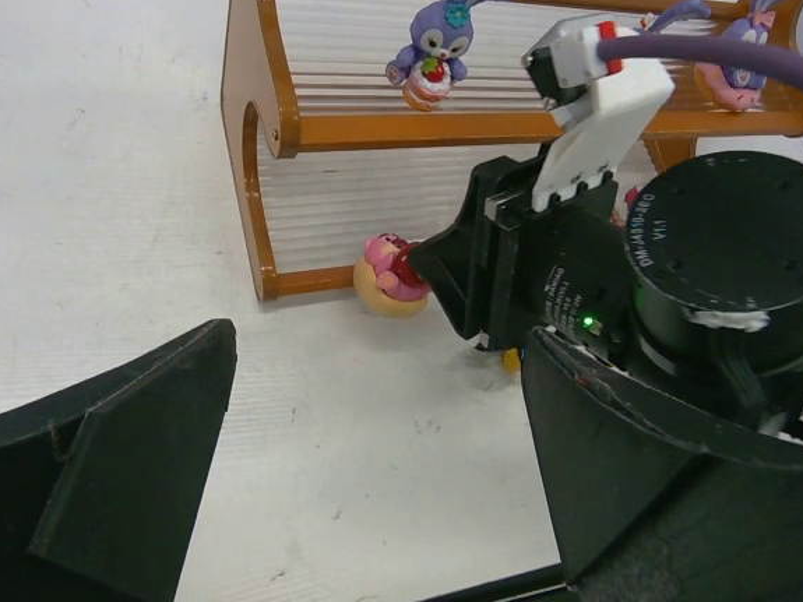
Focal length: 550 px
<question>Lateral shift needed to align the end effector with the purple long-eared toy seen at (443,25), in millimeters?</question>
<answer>right: 28 millimeters</answer>
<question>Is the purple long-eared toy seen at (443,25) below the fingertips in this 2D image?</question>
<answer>no</answer>
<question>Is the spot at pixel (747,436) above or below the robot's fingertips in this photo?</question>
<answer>below</answer>
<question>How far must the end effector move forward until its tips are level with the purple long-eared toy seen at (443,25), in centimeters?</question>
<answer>~21.4 centimeters</answer>
